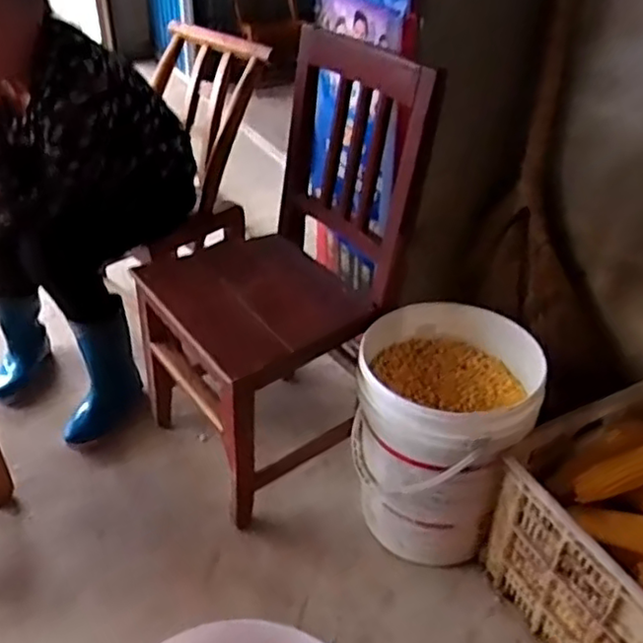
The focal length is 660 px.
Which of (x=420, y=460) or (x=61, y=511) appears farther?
(x=61, y=511)

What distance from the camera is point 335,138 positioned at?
114.6 cm

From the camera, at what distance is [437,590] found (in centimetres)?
111.9

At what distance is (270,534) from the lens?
3.957 feet

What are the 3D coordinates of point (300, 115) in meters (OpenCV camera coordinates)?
(-0.039, -0.374, 1.192)

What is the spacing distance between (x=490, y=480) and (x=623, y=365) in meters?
0.490

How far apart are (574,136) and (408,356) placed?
541 mm

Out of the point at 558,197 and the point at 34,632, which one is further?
the point at 558,197

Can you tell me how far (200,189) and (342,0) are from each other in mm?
532

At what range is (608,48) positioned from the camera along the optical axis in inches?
44.31

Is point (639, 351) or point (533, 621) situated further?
point (639, 351)

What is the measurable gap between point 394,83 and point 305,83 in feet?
0.691

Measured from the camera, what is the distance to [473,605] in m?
1.111

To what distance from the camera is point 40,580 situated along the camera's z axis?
1.112 m

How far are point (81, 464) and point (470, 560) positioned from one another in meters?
0.782

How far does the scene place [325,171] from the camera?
3.934 ft

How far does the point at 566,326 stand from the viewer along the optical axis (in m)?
1.365

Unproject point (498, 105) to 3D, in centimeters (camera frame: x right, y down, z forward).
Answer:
(35.7, -43.7, 132.3)

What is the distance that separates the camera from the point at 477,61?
4.194 ft

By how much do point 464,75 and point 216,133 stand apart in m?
0.607

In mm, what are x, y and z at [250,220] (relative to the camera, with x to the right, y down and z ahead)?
(-289, -415, 2689)

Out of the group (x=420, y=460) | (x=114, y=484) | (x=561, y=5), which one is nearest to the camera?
(x=420, y=460)

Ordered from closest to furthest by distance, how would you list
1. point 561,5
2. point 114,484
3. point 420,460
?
point 420,460 < point 561,5 < point 114,484
